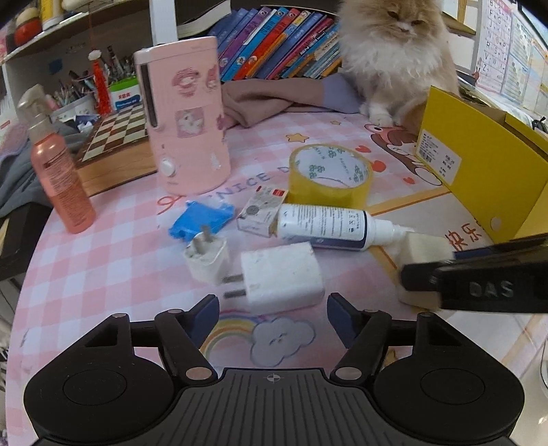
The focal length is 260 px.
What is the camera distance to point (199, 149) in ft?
0.768

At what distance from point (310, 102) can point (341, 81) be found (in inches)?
3.58

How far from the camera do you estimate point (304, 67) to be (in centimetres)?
53.9

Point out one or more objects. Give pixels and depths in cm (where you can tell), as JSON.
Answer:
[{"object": "alphabet chart", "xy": [496, 44]}, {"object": "table", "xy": [102, 260], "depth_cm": 20.2}, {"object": "white upright post", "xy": [162, 21]}]

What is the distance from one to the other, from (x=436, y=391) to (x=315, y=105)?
512 millimetres

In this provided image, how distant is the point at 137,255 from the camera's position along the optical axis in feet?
0.684

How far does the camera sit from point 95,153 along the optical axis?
0.878 ft

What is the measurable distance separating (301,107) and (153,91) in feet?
1.141

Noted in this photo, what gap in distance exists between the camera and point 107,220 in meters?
0.243

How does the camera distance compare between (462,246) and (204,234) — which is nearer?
(204,234)

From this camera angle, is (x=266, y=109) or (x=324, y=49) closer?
(x=266, y=109)

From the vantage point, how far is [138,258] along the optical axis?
20.5 centimetres

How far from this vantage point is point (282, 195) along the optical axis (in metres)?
0.242

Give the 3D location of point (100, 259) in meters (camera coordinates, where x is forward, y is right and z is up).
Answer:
(0.204, -0.168, -0.021)

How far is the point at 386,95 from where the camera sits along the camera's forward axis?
0.392m

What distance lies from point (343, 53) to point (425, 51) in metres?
0.151

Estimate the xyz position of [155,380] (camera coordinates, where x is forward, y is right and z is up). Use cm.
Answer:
(5.3, -3.1, -3.7)

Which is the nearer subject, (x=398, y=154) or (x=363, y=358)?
(x=363, y=358)
